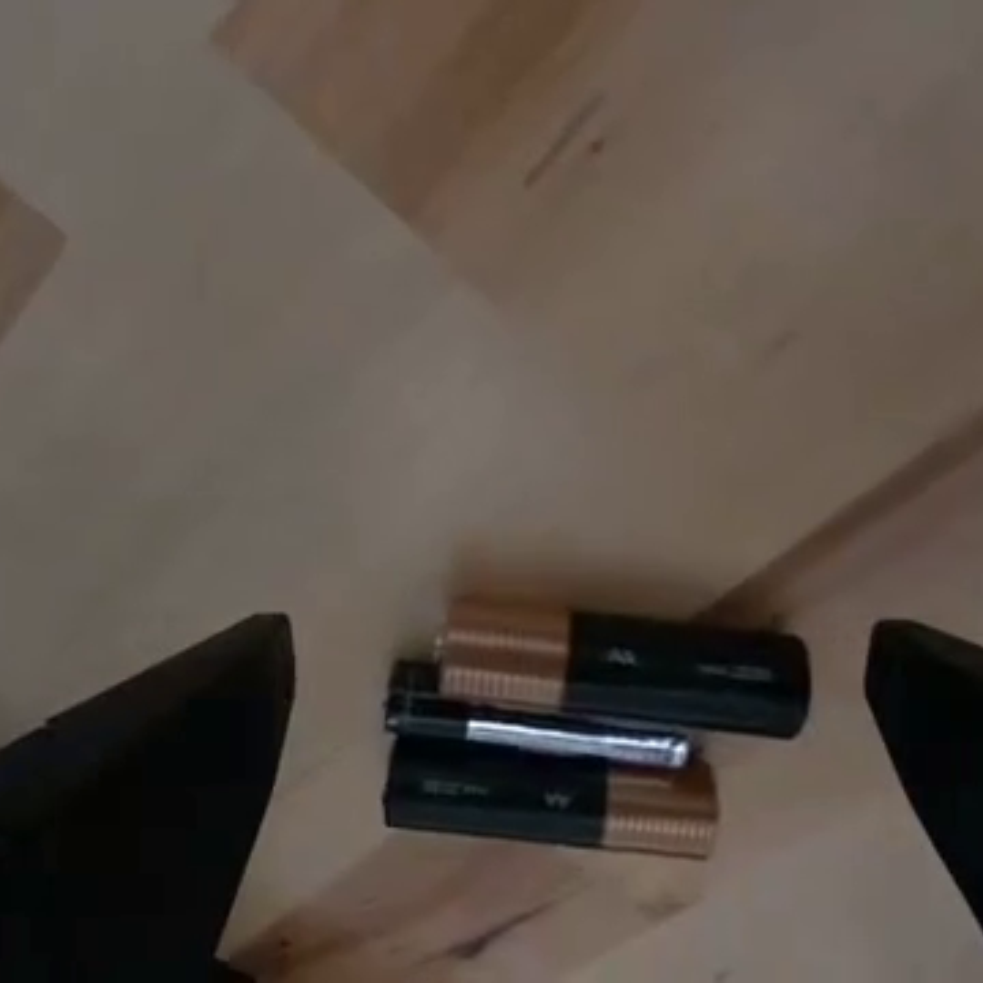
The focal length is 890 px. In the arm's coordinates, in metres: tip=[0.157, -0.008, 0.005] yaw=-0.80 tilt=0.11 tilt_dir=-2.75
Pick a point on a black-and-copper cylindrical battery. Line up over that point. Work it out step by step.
Black-and-copper cylindrical battery: pixel (555, 659)
Going straight down, the gripper lands at: (577, 614)
Gap right in the image ≈ -0.003 m
Gap up in the image ≈ -0.006 m
Image right, in the arm's axes = (cos(yaw), sin(yaw)) = (cos(-0.80), sin(-0.80)) = (0.697, -0.717)
Image up, in the arm's axes = (-sin(yaw), cos(yaw)) = (0.717, 0.697)
Move = gap right × image right + gap up × image up = -0.003 × (0.697, -0.717) + (-0.006) × (0.717, 0.697) = (-0.006, -0.002) m
Goal = tip + move = (0.157, -0.008) + (-0.006, -0.002) = (0.151, -0.010) m
Distance to move = √((-0.006)² + (-0.002)²) = 0.006 m
Lined up before moving (within 0.02 m)? 0.006 < 0.02, so yes
